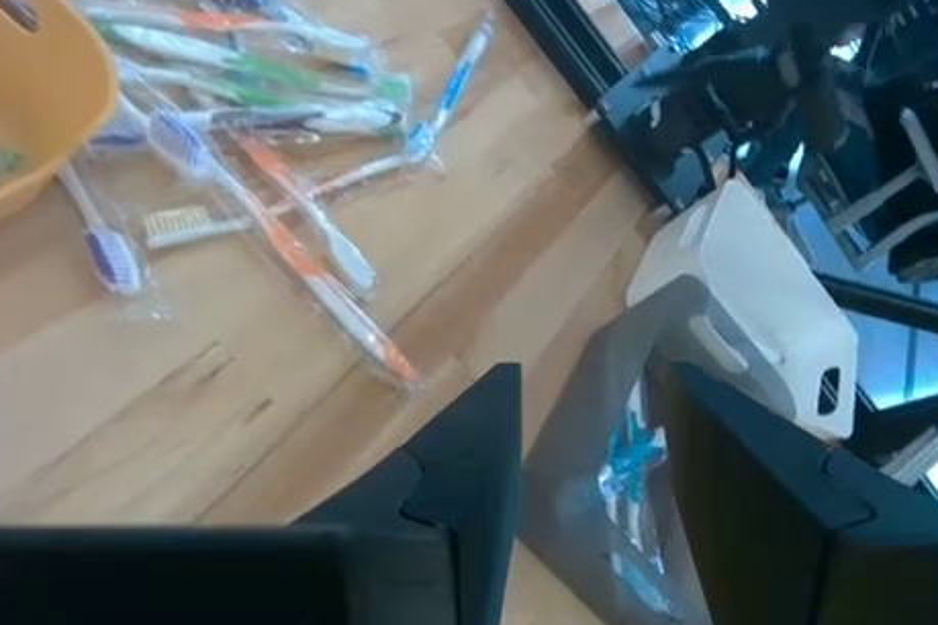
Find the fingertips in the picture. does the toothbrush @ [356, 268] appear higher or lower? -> The toothbrush @ [356, 268] is higher in the picture.
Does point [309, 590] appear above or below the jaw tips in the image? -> Point [309, 590] appears below the jaw tips in the image.
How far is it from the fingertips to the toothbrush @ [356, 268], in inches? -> About 11 inches from the toothbrush @ [356, 268].
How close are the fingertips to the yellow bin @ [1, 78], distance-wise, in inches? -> That's about 11 inches.
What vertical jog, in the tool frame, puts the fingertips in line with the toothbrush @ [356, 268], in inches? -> Move 3 inches down.
